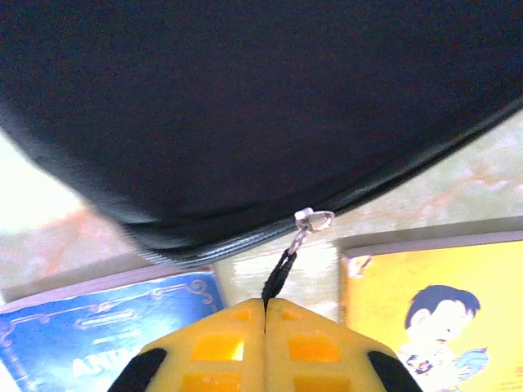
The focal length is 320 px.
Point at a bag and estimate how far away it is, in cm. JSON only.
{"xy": [204, 120], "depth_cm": 17.6}
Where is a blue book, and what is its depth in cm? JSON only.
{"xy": [69, 345], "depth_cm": 19.9}
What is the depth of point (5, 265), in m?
0.195
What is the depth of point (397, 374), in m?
0.056
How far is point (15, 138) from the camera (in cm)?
16.7
